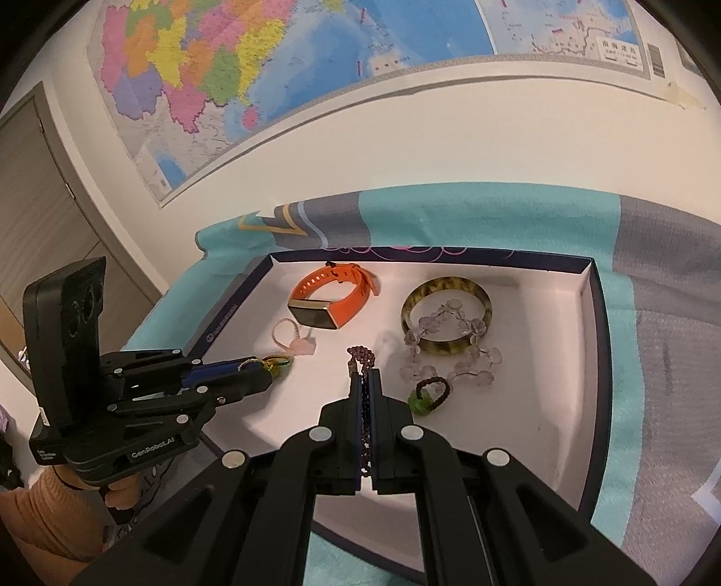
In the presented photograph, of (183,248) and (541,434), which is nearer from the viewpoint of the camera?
(541,434)

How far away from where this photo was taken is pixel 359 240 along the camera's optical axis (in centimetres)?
30.9

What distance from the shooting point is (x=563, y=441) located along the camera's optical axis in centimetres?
10.1

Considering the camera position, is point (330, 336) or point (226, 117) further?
point (226, 117)

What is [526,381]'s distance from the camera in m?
0.131

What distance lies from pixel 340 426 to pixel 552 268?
0.524 ft

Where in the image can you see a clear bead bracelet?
(450,356)

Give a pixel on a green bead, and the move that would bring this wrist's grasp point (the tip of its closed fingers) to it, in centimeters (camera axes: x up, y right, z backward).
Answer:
(426,396), offset (-0.8, 3.2, -0.9)

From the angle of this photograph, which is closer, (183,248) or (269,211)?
(269,211)

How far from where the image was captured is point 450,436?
12.9 centimetres

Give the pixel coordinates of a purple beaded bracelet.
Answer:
(362, 360)

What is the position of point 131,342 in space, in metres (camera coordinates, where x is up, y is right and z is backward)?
(-0.056, -0.425, -0.374)

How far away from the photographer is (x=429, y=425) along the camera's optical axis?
137mm

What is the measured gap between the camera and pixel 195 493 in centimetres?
5.0

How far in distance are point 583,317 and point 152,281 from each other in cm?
158.4

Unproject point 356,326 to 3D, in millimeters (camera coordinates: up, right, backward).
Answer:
(-11, -4, -206)

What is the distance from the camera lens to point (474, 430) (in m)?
0.126

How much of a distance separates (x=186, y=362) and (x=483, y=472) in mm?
188

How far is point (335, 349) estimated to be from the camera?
199mm

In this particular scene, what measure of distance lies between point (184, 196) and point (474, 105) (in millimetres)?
565
